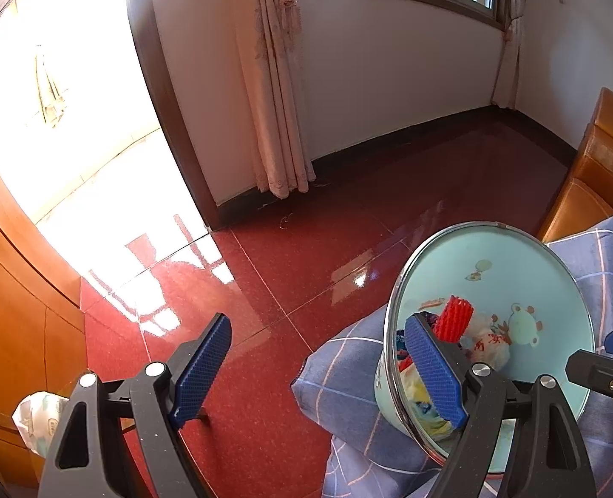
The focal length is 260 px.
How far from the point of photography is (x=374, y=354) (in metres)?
0.356

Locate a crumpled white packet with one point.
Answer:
(37,420)

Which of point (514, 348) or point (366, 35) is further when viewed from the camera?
point (366, 35)

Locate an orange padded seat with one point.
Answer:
(602, 173)

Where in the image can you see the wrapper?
(424, 398)

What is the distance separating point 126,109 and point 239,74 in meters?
1.878

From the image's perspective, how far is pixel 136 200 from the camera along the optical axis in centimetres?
130.6

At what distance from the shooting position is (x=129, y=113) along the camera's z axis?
5.691 ft

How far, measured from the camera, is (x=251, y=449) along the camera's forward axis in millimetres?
553

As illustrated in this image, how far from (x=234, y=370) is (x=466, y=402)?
76.9 cm

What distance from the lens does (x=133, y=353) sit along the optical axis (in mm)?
748

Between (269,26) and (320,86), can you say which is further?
(320,86)

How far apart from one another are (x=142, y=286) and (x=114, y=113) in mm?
1843

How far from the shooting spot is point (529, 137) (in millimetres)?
1548

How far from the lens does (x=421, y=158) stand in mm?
1316

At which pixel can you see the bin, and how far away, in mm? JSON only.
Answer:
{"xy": [509, 258], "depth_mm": 218}

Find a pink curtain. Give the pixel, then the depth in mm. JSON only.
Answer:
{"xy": [275, 97], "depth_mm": 696}

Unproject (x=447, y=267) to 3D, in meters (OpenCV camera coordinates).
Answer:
(0.143, 0.019, 0.239)

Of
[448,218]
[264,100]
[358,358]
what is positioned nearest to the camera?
[358,358]

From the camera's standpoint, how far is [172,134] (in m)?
0.707

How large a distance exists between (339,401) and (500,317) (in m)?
0.247

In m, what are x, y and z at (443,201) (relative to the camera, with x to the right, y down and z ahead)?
(0.642, -0.225, 1.099)
